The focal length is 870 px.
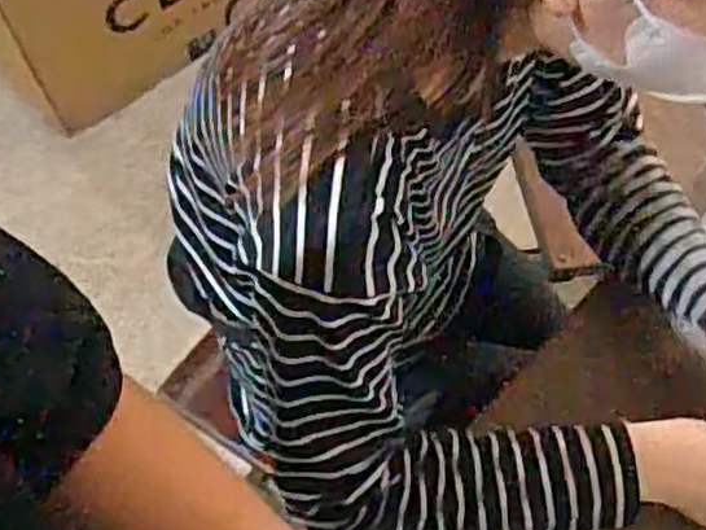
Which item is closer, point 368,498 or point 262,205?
point 262,205

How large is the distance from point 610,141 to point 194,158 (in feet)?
1.20

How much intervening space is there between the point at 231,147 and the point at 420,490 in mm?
285

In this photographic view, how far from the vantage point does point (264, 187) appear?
49.8 centimetres

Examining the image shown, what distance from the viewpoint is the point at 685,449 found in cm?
61.9

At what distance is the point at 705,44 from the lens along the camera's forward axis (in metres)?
0.42

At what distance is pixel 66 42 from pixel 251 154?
1608 millimetres

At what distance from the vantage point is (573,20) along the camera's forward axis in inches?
16.78

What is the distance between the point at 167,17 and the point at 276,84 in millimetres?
1536

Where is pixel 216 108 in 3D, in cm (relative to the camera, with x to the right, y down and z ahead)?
(-8.2, -9.7, 54.3)

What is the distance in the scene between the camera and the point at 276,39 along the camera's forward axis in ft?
1.67

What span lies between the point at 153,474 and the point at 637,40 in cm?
30.1

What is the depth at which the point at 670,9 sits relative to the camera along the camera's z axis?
39.0 cm

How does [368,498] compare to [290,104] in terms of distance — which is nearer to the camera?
[290,104]

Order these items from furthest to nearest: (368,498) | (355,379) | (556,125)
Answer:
(556,125) → (368,498) → (355,379)

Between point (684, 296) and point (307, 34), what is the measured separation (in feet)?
1.27

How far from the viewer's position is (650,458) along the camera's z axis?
62.3 cm

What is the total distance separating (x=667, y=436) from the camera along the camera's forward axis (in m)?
0.62

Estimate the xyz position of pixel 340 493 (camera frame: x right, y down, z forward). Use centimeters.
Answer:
(-0.7, 15.5, 60.8)

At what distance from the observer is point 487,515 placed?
639 mm

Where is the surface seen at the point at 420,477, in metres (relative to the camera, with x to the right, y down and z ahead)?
(0.050, 0.152, 0.632)

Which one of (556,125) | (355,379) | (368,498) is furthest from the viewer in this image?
(556,125)

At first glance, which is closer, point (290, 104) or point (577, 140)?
point (290, 104)
